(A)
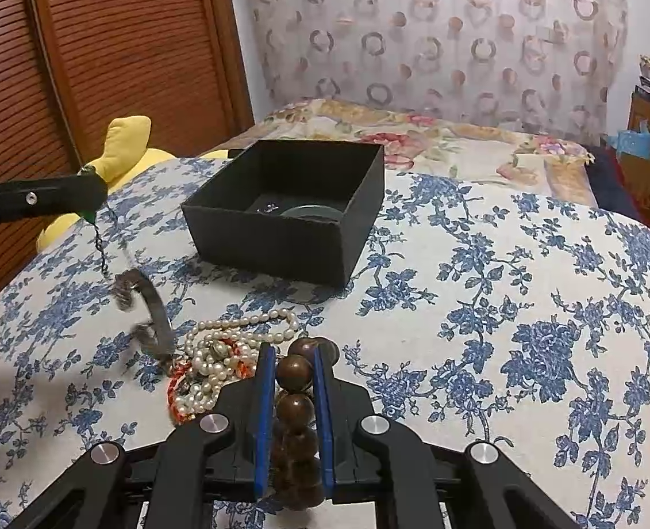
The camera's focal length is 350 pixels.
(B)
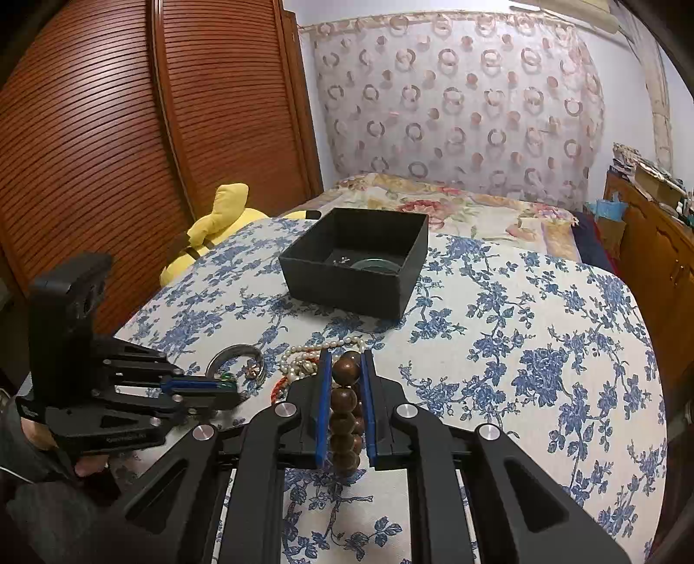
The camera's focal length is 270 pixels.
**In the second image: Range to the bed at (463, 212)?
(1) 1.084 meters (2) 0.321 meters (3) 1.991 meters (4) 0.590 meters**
1

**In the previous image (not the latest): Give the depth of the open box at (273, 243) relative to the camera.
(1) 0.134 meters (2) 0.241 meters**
2

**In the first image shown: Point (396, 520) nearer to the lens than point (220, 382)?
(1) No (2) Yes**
2

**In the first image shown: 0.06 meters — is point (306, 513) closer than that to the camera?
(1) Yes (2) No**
2

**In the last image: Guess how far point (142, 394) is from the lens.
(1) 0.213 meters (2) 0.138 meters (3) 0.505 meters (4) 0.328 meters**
1

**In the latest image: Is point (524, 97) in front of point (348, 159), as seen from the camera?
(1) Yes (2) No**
1

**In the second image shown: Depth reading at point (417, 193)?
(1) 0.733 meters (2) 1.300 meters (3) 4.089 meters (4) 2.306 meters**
2

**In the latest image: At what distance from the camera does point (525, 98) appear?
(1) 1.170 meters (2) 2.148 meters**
1

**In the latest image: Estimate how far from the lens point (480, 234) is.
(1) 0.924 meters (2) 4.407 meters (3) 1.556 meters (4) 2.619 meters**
1

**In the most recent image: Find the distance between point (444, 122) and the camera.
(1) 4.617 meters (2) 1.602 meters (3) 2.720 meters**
2

